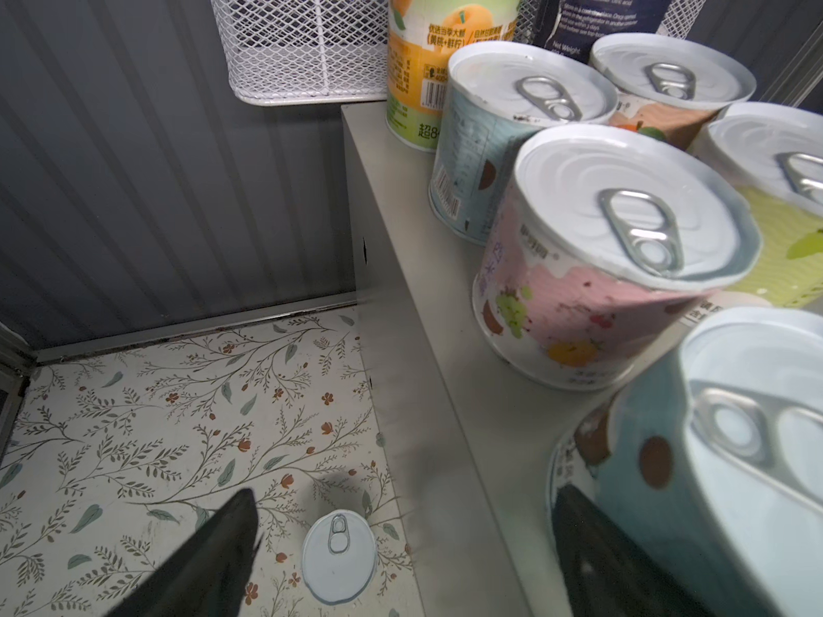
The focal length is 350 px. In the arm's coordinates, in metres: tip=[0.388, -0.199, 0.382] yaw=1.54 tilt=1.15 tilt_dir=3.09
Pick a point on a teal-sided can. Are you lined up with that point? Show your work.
Teal-sided can: pixel (520, 88)
Spot straight below the gripper: (386, 584)
Gap right in the image ≈ 0.049 m
Gap up in the image ≈ 0.141 m
Image right, in the arm's axes = (cos(yaw), sin(yaw)) = (cos(1.54), sin(1.54)) = (0.031, 1.000)
Image up, in the arm's axes = (-sin(yaw), cos(yaw)) = (-1.000, 0.031)
Move = gap right · image right + gap up · image up = 0.049 · (0.031, 1.000) + 0.141 · (-1.000, 0.031) = (-0.139, 0.053) m
Target = tip + move = (0.388, -0.199) + (-0.139, 0.053) = (0.249, -0.146) m
Length of the move = √((-0.139)² + 0.053²) = 0.149 m
Lined up (within 0.02 m)? 0.149 ≥ 0.02, so no
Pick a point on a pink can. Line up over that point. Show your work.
Pink can: pixel (623, 232)
Spot straight below the gripper: (386, 584)
Gap right in the image ≈ 0.062 m
Gap up in the image ≈ 0.058 m
Image right, in the arm's axes = (cos(yaw), sin(yaw)) = (cos(1.54), sin(1.54)) = (0.031, 1.000)
Image up, in the arm's axes = (-sin(yaw), cos(yaw)) = (-1.000, 0.031)
Move = gap right · image right + gap up · image up = 0.062 · (0.031, 1.000) + 0.058 · (-1.000, 0.031) = (-0.056, 0.064) m
Target = tip + move = (0.388, -0.199) + (-0.056, 0.064) = (0.332, -0.135) m
Length of the move = √((-0.056)² + 0.064²) = 0.085 m
Lined up already (within 0.02 m)? 0.085 ≥ 0.02, so no
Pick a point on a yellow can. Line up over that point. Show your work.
Yellow can: pixel (430, 26)
Spot straight below the gripper: (386, 584)
Gap right in the image ≈ 0.013 m
Gap up in the image ≈ 0.197 m
Image right, in the arm's axes = (cos(yaw), sin(yaw)) = (cos(1.54), sin(1.54)) = (0.031, 1.000)
Image up, in the arm's axes = (-sin(yaw), cos(yaw)) = (-1.000, 0.031)
Move = gap right · image right + gap up · image up = 0.013 · (0.031, 1.000) + 0.197 · (-1.000, 0.031) = (-0.197, 0.019) m
Target = tip + move = (0.388, -0.199) + (-0.197, 0.019) = (0.191, -0.180) m
Length of the move = √((-0.197)² + 0.019²) = 0.198 m
Lined up already (within 0.02 m)? 0.198 ≥ 0.02, so no
